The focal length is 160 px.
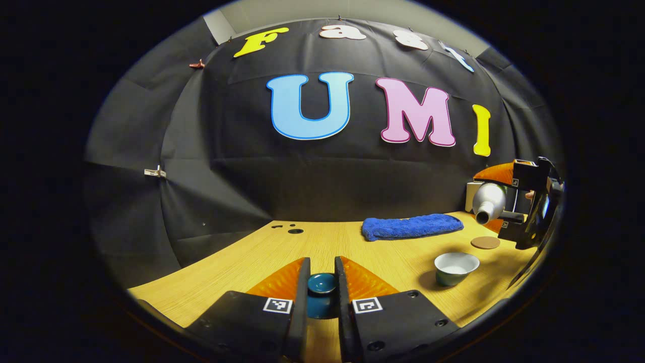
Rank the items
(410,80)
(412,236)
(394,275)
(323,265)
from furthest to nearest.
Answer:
(410,80)
(412,236)
(323,265)
(394,275)

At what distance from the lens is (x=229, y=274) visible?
0.219 metres

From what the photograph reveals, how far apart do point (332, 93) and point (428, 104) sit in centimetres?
40.8

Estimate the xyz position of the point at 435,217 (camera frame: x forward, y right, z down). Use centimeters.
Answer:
(50.3, 43.9, 13.5)

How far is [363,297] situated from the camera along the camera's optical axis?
0.226 ft

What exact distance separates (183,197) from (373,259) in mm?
683

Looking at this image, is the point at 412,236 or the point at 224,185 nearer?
the point at 412,236

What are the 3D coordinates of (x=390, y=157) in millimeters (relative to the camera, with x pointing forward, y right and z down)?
(562, 257, -126)

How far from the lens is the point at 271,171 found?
23.49 inches

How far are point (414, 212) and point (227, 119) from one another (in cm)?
91.0

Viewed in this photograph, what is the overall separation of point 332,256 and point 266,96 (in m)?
0.656

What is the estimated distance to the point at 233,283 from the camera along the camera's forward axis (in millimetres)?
193

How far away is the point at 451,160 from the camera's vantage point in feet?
1.755

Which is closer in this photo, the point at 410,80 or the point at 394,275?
the point at 394,275

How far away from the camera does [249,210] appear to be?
0.641m

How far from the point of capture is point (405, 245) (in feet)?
1.181

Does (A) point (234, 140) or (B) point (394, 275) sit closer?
(B) point (394, 275)

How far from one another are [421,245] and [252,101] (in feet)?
2.613

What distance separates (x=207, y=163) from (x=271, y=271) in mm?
574

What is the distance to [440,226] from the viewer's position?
39.9 centimetres

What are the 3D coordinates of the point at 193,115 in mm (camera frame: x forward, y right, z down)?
(466, -555, -346)

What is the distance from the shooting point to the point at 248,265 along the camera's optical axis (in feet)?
0.868

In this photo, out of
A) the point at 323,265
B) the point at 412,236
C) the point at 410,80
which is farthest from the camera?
the point at 410,80
